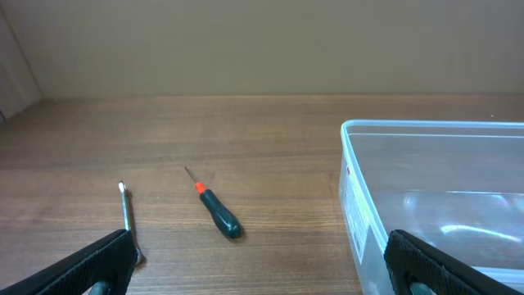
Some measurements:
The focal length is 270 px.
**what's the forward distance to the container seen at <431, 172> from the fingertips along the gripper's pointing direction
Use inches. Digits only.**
8.3

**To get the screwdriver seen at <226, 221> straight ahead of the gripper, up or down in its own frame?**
down

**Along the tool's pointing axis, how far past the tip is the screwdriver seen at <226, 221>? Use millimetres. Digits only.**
156

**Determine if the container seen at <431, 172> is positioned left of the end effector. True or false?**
False

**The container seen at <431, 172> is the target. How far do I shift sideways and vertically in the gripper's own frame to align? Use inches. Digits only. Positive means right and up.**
[8.3, -3.9]

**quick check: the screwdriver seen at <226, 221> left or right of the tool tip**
left

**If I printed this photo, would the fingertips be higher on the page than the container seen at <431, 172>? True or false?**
False

